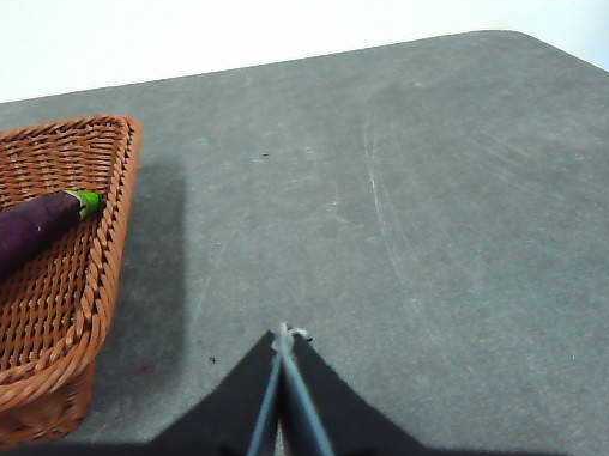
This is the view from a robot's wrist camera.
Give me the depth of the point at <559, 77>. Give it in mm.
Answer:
583 mm
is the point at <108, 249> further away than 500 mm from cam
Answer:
Nope
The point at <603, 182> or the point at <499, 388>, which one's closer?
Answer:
The point at <499, 388>
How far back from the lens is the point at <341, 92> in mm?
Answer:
617 mm
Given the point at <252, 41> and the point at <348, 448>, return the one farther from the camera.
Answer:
The point at <252, 41>
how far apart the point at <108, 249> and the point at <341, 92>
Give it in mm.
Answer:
400 mm
